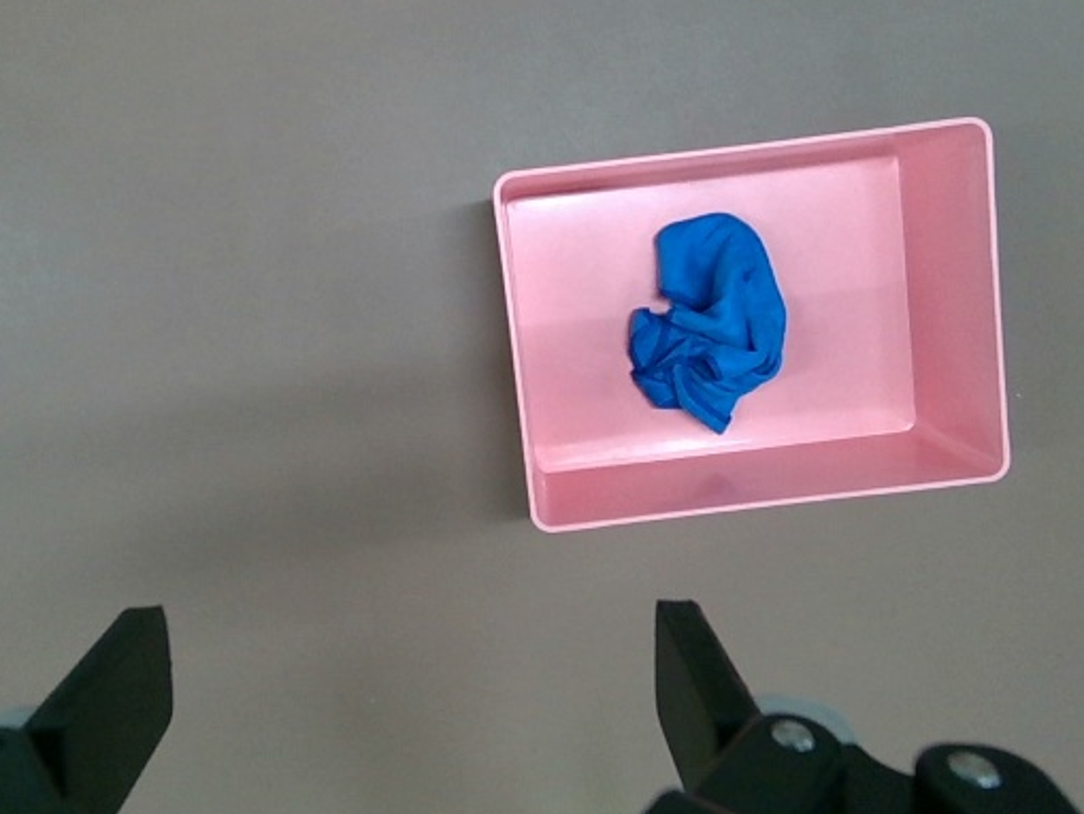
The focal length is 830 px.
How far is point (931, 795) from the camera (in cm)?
9.4
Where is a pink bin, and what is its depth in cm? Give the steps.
Pixel: (953, 465)
Opposite edges: (515, 353), (997, 297)
Size in pixels = sqrt((997 - 515)^2 + (353 - 297)^2) = 485 px
Physical size ≈ 33.8 cm
Depth = focal length * physical size / size in pixels = 830 * 33.8 / 485 = 57.8 cm
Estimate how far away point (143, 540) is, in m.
0.664
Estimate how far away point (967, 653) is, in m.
0.664
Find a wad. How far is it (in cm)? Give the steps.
Pixel: (708, 322)
Opposite edges: (684, 409), (743, 222)
Size in pixels = sqrt((743 - 684)^2 + (409 - 222)^2) = 196 px
Physical size ≈ 14.7 cm
Depth = focal length * physical size / size in pixels = 830 * 14.7 / 196 = 62.2 cm
